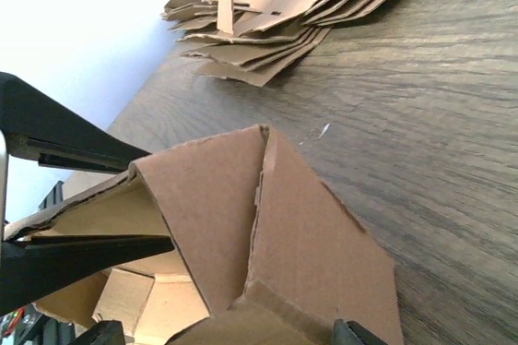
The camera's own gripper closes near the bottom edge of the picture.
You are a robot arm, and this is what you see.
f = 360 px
What translation of the gripper, in its own frame, lands the fingertips on the paper box at column 279, row 262? Answer in centimetres. Leave out the unit. Count right and up and forward as positive.
(1.3, 2.1, 0.6)

